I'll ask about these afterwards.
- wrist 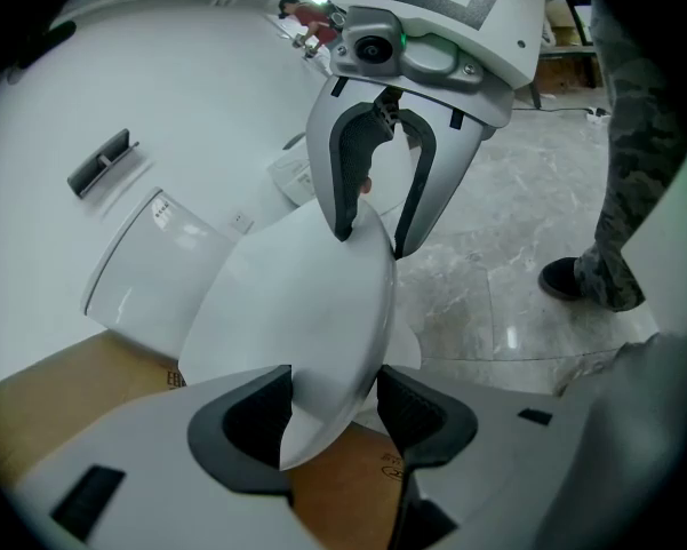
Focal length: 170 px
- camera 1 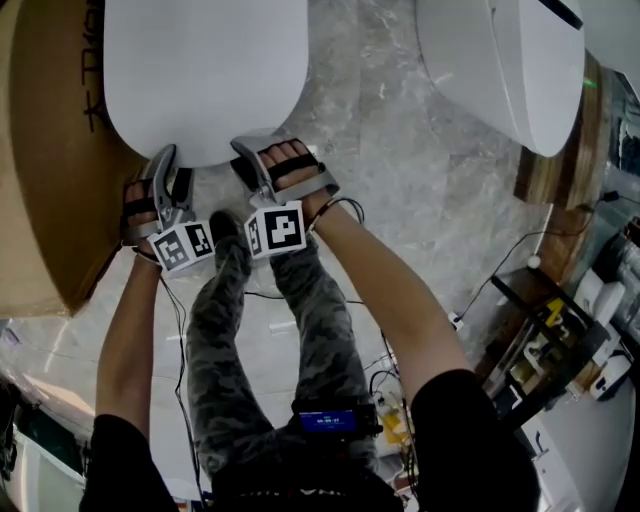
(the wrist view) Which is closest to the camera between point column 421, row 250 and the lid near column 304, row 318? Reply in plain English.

Going with the lid near column 304, row 318.

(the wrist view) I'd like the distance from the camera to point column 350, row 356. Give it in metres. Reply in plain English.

Point column 350, row 356 sits about 0.091 m away.

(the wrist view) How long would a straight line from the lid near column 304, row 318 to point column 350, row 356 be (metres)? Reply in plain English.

0.044 m or so.

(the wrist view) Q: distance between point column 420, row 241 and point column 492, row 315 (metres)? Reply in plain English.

Close to 0.437 m.

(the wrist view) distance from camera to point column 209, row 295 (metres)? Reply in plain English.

I'd say 0.348 m.

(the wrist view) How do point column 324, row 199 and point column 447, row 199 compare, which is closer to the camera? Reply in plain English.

point column 447, row 199

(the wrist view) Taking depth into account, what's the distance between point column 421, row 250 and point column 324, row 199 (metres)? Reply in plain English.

0.566 m

